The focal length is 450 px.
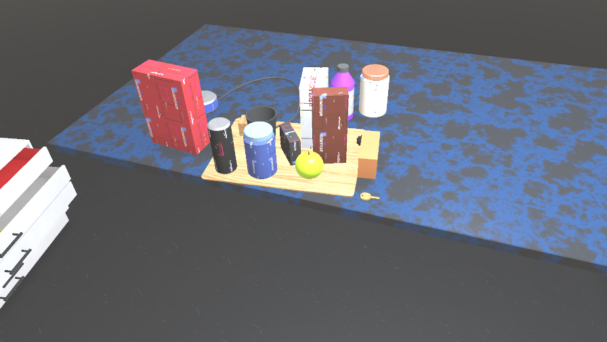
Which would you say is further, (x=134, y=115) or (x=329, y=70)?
(x=329, y=70)

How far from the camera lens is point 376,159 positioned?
103.8cm

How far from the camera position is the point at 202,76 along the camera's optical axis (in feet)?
4.961

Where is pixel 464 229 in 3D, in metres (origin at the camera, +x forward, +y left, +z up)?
(0.944, -0.334, -0.120)

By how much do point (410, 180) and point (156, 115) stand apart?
647 mm

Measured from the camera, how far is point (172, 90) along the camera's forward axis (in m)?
1.069

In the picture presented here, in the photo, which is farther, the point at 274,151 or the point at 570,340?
the point at 570,340

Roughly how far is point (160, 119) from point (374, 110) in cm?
57.1

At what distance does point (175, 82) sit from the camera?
3.437ft

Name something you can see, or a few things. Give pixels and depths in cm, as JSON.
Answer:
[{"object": "box", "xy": [289, 142], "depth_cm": 107.6}, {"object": "block", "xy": [368, 155], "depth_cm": 105.0}]

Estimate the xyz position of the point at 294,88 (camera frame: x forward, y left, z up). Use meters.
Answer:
(1.429, 0.029, 0.259)

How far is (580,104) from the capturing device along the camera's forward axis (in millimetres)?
1305

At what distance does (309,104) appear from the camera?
1091 millimetres

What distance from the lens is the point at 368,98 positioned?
124.3 centimetres

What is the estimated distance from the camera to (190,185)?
2458mm

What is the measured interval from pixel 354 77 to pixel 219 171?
61.3cm

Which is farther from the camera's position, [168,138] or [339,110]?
[168,138]

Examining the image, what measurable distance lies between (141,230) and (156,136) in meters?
1.148
